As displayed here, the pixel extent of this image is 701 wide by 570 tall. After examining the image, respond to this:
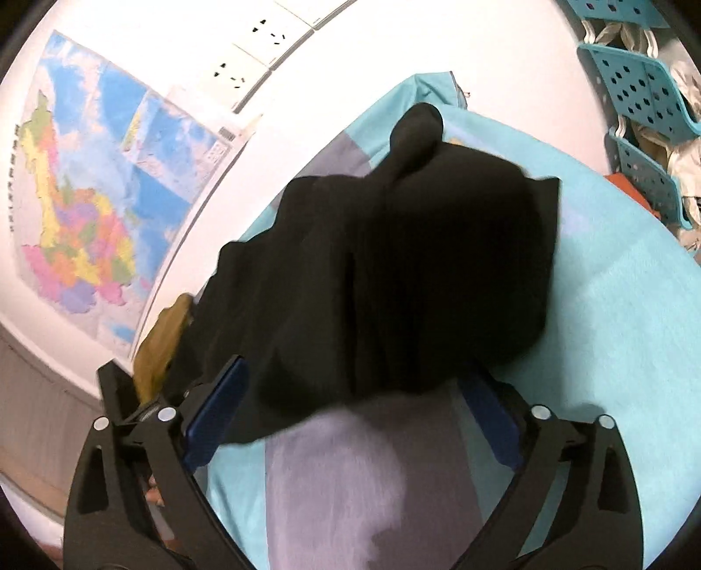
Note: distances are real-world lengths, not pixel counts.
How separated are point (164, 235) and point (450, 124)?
0.53 m

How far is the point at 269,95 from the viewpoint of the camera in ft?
1.02

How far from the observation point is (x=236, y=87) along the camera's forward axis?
0.29 m

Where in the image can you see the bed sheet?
(614, 333)

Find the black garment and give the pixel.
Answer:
(394, 272)

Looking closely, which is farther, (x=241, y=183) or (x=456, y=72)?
(x=241, y=183)

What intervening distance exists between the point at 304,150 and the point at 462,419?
1.333 ft

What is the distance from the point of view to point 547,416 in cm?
6.1

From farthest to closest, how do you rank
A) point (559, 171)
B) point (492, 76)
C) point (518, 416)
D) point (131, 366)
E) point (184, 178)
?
point (131, 366), point (184, 178), point (492, 76), point (559, 171), point (518, 416)

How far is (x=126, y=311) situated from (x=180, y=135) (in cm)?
55.0

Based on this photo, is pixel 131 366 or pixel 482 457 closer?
pixel 482 457

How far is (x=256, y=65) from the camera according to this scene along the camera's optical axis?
27.5 cm

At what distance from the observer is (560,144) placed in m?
0.38

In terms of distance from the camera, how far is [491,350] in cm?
10.1

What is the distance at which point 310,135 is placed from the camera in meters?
0.37

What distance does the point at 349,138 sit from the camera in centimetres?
36.4

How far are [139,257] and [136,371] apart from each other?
253 millimetres

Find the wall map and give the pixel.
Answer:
(88,210)

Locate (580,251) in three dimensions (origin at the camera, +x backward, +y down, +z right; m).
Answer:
(-0.102, -0.017, 0.120)

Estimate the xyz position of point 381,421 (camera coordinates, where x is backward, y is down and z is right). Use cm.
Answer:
(-14.1, 7.9, 1.8)
